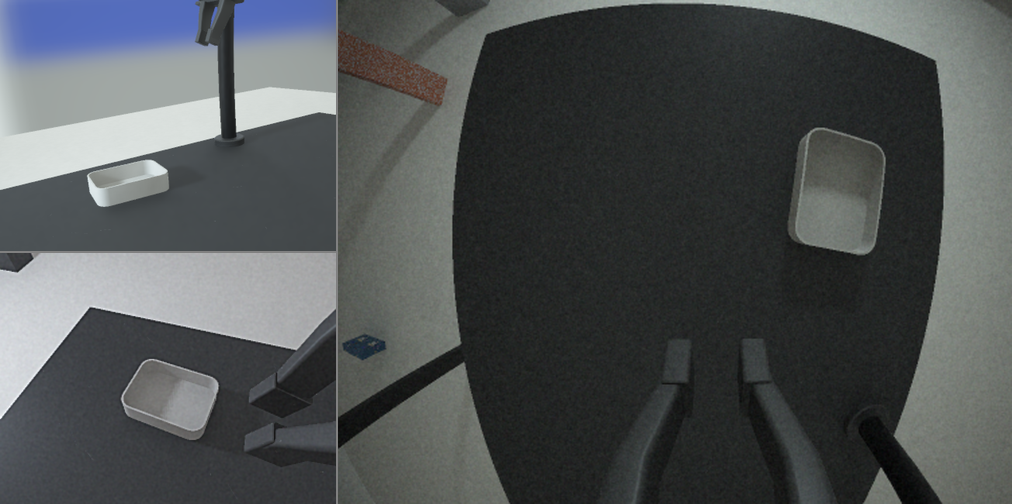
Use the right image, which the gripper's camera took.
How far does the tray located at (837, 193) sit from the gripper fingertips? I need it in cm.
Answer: 37.4
